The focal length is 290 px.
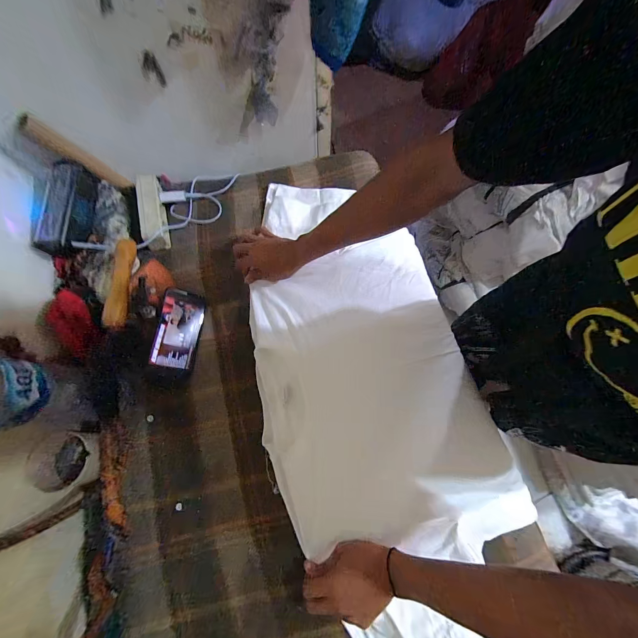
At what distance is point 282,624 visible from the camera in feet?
1.439

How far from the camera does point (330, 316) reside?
1.881ft

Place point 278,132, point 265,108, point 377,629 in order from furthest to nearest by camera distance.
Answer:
point 278,132
point 265,108
point 377,629

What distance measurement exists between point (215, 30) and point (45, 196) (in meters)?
0.427

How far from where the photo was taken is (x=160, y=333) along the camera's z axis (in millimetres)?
536

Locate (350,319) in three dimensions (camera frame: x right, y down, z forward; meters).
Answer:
(0.062, 0.000, 0.574)

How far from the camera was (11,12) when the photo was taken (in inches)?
17.58

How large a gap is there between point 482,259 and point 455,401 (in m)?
0.833

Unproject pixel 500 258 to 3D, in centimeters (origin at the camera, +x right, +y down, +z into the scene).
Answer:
(70.3, -23.2, 112.7)

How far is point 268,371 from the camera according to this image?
52.5cm

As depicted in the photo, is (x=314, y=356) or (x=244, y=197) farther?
(x=244, y=197)

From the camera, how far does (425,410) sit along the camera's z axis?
527 mm

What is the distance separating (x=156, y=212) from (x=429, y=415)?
2.245 ft

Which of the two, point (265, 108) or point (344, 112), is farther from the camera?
point (344, 112)

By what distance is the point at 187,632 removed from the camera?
42.6cm

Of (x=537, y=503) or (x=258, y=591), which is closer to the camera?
(x=258, y=591)

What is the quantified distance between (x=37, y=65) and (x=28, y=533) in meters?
0.752

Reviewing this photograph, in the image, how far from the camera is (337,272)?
0.599 metres

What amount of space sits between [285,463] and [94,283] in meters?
0.507

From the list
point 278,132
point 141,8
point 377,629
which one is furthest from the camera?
point 278,132

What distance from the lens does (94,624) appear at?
0.373 meters

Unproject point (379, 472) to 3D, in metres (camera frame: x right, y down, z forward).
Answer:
(0.102, 0.259, 0.491)

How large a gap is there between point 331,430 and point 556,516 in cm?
123.5
